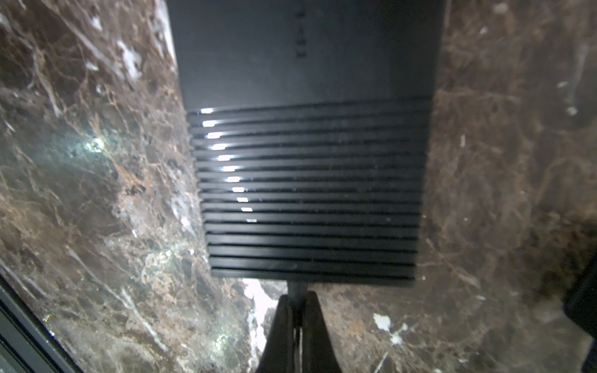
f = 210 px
**Question:** Do you think pixel (534, 354) or pixel (144, 323) is closer to the camera?
**Answer:** Pixel (534, 354).

**Question:** How far does pixel (349, 340) lie from the point of view of this shot? Round it.
**Answer:** The camera is 4 inches from pixel (349, 340).

**Question:** ok so pixel (161, 222) and pixel (105, 338), which one is further away from the camera in this shot
**Answer:** It would be pixel (105, 338).

